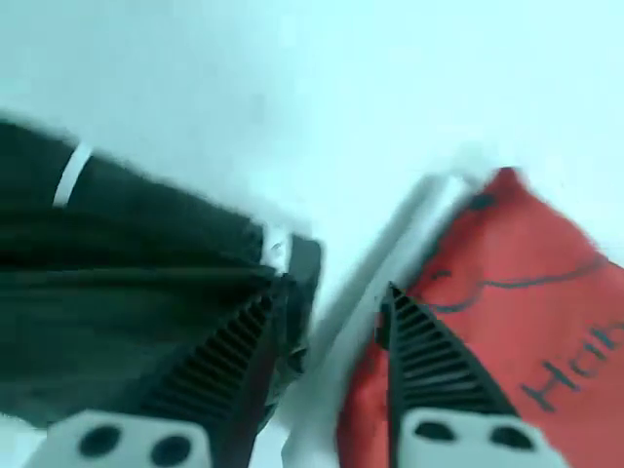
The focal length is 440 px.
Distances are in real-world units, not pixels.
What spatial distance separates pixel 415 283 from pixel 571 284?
2.33 inches

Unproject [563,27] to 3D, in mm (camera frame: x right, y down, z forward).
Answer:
(105, -90, 193)

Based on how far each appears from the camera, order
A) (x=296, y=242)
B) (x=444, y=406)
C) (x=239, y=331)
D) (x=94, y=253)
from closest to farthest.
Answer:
(x=444, y=406) → (x=239, y=331) → (x=94, y=253) → (x=296, y=242)

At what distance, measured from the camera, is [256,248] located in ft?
0.56

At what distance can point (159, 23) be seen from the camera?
164 millimetres

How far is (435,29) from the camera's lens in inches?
7.18

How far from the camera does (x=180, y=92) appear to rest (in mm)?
170

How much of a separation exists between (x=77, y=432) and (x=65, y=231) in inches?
4.01

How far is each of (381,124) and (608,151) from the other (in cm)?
11.2

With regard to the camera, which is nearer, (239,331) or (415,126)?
(239,331)

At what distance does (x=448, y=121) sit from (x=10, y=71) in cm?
17.1

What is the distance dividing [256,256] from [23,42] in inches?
4.48

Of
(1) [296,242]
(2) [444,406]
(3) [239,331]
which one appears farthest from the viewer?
(1) [296,242]

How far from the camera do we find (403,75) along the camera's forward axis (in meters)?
0.18

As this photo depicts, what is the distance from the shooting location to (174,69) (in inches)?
6.61

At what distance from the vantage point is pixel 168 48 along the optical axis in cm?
16.6

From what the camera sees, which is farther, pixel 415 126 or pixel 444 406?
pixel 415 126

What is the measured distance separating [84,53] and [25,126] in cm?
3.4

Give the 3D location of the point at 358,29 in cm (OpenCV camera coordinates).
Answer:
(1.5, -8.2, 17.7)

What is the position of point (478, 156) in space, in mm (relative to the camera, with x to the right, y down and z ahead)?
(69, -35, 196)

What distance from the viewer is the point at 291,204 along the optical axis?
184 millimetres

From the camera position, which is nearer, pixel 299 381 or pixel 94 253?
pixel 94 253

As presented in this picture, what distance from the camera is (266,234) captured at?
0.17 metres
